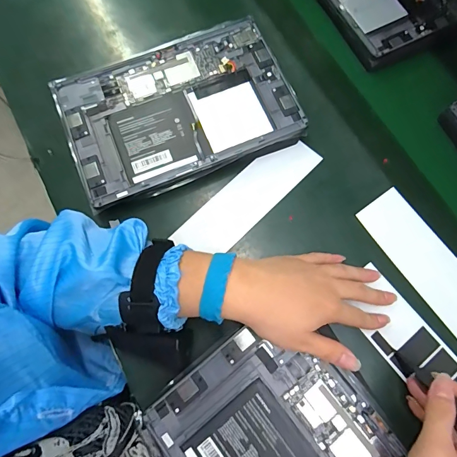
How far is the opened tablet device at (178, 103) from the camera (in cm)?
41.3
